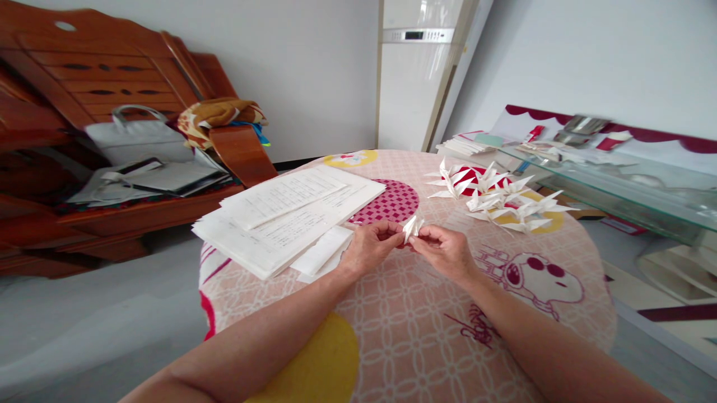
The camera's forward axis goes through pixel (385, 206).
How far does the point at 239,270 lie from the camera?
0.30 meters

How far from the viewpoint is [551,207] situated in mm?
429

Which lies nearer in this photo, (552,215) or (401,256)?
(401,256)

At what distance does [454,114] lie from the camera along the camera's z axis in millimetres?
1291

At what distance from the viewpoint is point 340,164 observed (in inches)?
24.51

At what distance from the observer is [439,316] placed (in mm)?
260

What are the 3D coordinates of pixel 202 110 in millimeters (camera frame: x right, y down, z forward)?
(-715, -500, 688)

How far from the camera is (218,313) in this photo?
0.26m

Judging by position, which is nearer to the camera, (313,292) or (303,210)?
(313,292)

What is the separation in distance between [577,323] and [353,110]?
1486 millimetres

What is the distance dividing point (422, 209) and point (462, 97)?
1.34 metres

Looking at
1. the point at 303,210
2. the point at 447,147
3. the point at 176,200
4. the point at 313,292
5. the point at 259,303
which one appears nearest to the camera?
the point at 313,292

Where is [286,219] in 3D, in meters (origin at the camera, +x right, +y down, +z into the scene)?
(-0.218, 0.036, 0.386)

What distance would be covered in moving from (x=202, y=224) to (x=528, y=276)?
66.6 centimetres

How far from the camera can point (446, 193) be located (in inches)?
19.64

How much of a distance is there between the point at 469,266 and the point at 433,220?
18.8cm

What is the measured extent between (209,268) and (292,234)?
0.15m

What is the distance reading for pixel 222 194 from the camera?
744 millimetres

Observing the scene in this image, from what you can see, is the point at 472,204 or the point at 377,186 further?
the point at 377,186

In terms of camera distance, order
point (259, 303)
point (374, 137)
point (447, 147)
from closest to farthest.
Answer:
point (259, 303)
point (447, 147)
point (374, 137)

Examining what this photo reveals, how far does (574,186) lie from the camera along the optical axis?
3.301 ft

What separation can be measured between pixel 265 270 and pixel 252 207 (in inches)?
8.20

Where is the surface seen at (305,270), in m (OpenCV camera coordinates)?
(-0.137, 0.145, 0.301)
